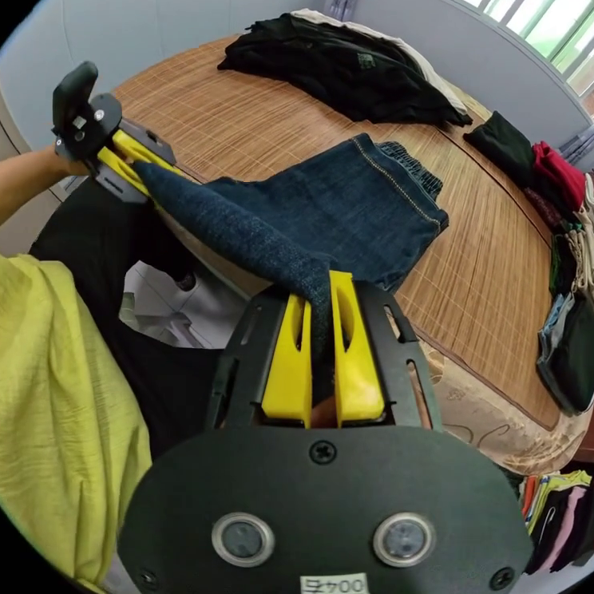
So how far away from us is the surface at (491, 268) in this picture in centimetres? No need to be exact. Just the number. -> 56
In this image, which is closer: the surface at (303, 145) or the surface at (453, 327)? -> surface at (453, 327)
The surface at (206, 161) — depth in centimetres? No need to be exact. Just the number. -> 53
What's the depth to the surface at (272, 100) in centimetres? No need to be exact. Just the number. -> 64
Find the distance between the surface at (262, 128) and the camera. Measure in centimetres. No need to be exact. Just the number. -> 59
